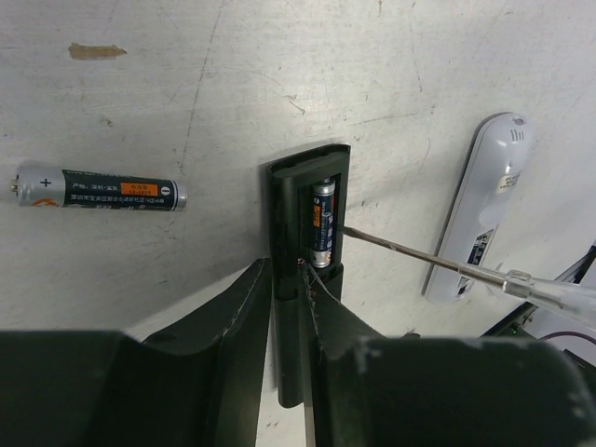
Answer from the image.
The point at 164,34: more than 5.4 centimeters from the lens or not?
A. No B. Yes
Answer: B.
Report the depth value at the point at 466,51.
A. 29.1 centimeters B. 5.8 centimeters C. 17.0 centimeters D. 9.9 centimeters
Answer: C.
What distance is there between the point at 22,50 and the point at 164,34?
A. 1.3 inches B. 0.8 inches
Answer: A.
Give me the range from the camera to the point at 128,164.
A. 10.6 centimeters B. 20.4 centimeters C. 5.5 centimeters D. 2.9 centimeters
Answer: A.
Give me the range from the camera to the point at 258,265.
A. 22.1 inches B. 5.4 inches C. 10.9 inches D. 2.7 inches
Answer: B.
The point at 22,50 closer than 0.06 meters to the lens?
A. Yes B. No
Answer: B.
